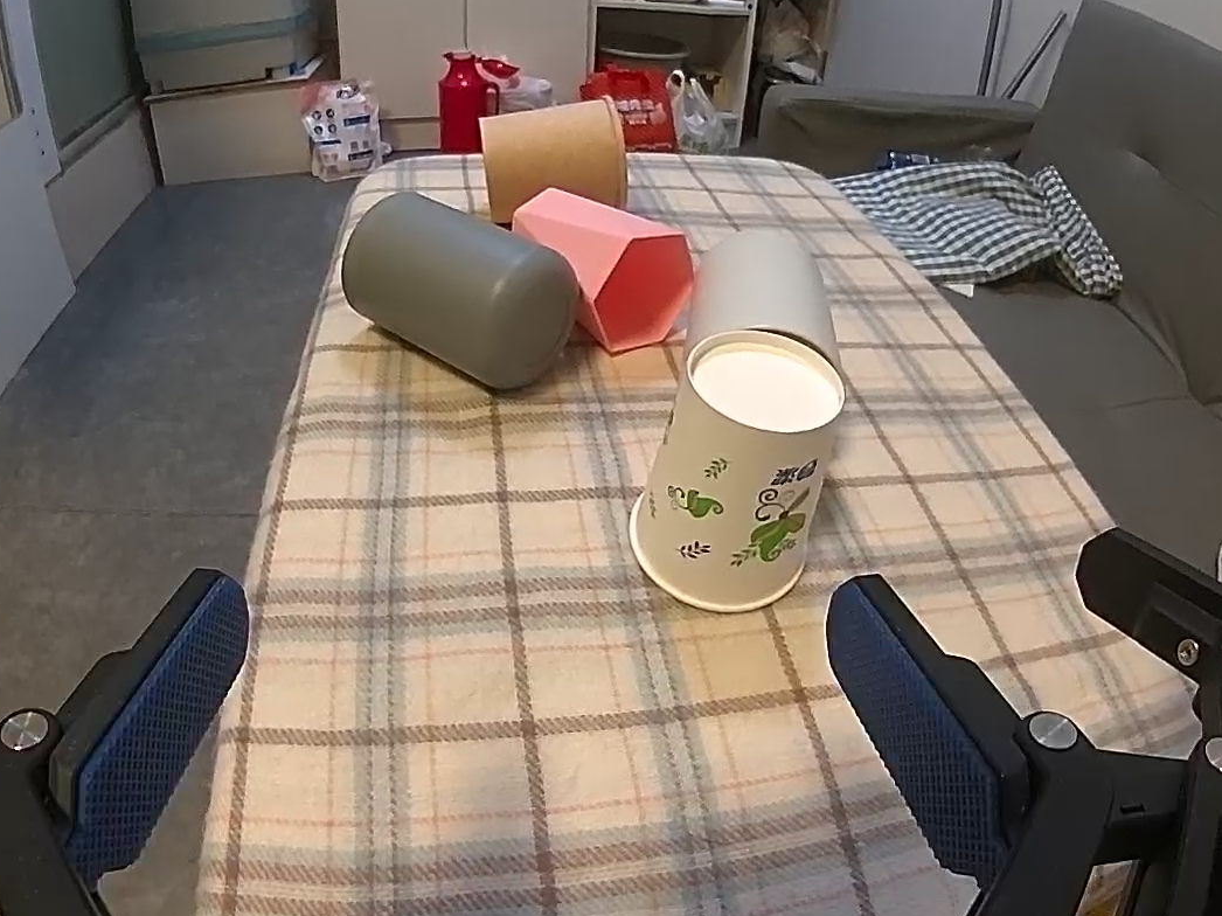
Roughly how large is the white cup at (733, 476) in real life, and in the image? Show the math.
True size ≈ 10.1 cm
Edges: (701, 608), (770, 333)
Size in the image = √((770 - 701)² + (608 - 333)²) = 284 px
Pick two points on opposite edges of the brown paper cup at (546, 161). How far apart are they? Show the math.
True size ≈ 8.7 cm
Edges: (486, 170), (625, 151)
Size in the image = √((625 - 486)² + (170 - 151)²) = 140 px
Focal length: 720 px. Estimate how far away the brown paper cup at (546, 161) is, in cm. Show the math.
Distance = focal length · true size / size in the image = 720 · 8.7 / 140 = 44.7 cm
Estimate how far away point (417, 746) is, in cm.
20.4
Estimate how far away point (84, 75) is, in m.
1.425
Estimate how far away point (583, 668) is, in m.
0.229
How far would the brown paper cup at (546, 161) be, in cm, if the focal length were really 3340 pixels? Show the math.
Distance = focal length · true size / size in the image = 3340 · 8.7 / 140 = 207.6 cm
